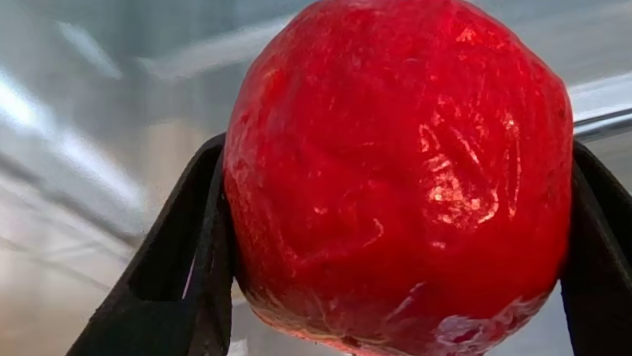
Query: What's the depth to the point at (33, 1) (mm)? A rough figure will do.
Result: 244
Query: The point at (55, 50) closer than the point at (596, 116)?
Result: Yes
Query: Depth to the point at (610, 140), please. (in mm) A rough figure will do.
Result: 361
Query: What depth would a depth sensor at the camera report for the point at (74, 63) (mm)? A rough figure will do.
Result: 282
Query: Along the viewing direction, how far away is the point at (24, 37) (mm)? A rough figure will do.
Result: 257
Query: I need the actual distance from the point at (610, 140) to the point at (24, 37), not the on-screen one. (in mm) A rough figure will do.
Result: 369
